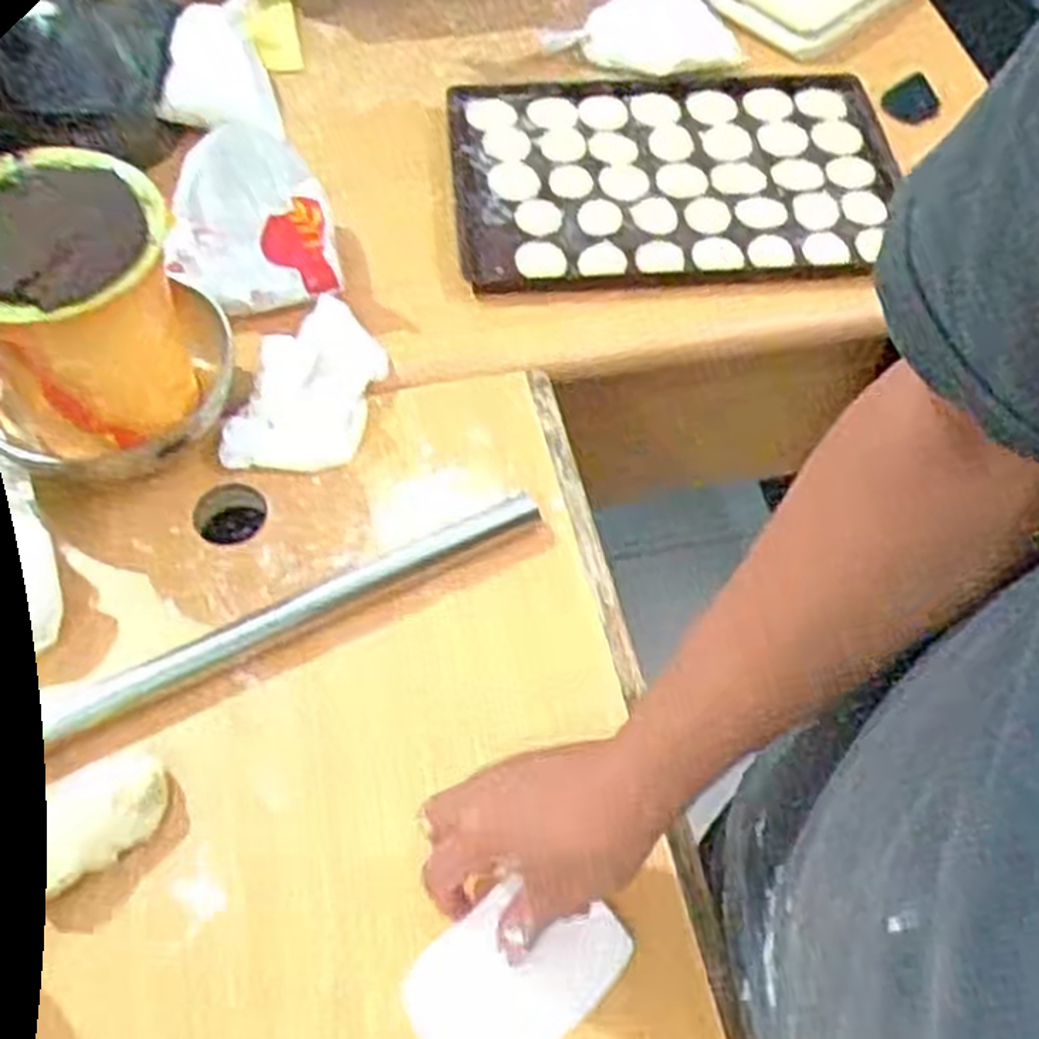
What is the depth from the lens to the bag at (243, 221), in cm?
82.1
